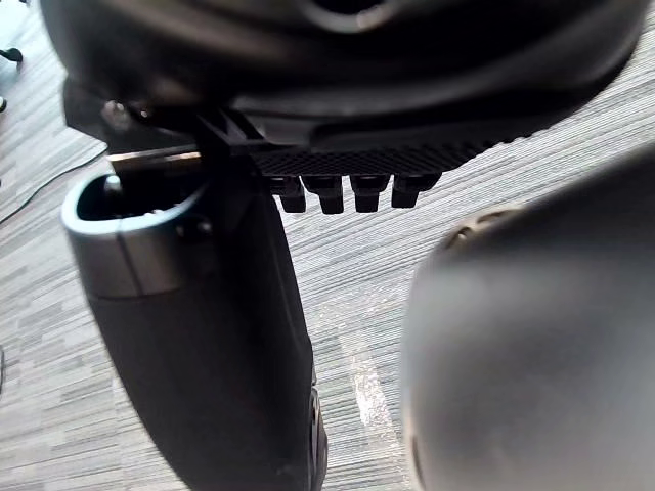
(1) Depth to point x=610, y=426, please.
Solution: 0.117 metres
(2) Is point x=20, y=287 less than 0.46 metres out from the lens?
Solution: No
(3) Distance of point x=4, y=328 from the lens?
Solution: 0.936 metres
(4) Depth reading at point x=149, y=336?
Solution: 0.047 metres
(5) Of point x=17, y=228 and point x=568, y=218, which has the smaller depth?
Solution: Point x=568, y=218
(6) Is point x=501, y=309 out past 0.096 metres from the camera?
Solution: Yes
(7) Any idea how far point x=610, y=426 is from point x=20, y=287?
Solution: 1.354 metres
